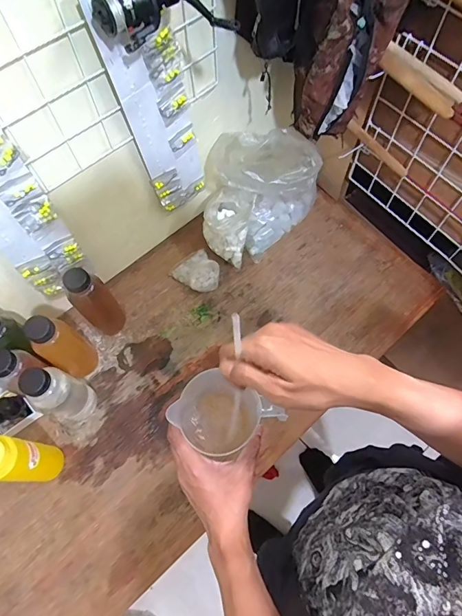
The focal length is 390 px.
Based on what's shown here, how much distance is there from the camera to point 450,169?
0.708m

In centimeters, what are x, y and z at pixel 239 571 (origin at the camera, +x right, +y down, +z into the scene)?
(0.9, 27.8, 41.2)

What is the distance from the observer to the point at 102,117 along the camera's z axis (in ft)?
1.831

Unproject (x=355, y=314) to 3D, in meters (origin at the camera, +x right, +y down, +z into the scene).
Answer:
(0.250, 0.013, 0.787)

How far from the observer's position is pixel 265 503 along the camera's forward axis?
1.294m

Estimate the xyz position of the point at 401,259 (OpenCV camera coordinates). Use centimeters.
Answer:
(36.8, -10.5, 84.4)

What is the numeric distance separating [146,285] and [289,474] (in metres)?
0.887

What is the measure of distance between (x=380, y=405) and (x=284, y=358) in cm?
9.5

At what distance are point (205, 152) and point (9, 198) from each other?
39.0cm

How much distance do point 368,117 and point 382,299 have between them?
0.365 meters

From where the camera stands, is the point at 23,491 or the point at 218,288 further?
the point at 218,288

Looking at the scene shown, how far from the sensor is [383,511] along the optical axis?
39.7 centimetres

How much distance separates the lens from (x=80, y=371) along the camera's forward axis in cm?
72.0

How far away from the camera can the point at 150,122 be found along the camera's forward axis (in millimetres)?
589

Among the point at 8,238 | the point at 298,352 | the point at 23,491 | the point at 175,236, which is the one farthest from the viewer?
the point at 175,236

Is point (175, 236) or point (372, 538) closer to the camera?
point (372, 538)

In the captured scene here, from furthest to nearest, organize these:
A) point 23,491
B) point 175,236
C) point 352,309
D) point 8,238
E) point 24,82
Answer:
point 175,236
point 352,309
point 23,491
point 8,238
point 24,82

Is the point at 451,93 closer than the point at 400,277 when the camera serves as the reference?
Yes

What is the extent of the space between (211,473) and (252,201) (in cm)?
55.9

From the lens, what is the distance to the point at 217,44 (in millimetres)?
606

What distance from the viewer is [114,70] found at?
496mm

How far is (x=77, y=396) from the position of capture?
66.0 centimetres

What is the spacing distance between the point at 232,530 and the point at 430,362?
82.4 cm
